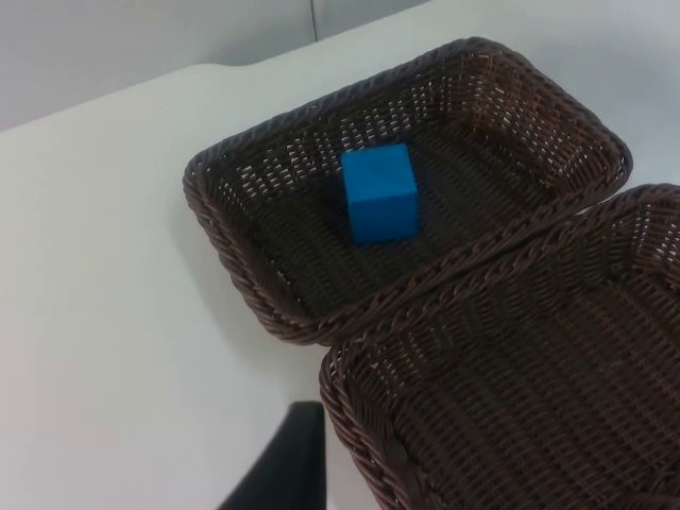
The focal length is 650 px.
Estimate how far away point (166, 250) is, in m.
0.530
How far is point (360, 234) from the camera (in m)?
0.490
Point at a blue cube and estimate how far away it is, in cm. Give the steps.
Position in the image: (379, 191)
Opposite edges: (375, 147), (388, 240)
Span in the image = √((388 − 375)² + (240 − 147)²) = 94 px
Real span ≈ 7.1 cm
Distance from the camera = focal length × real span / span in the image = 650 × 7.1 / 94 = 49.1 cm
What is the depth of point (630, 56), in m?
0.631
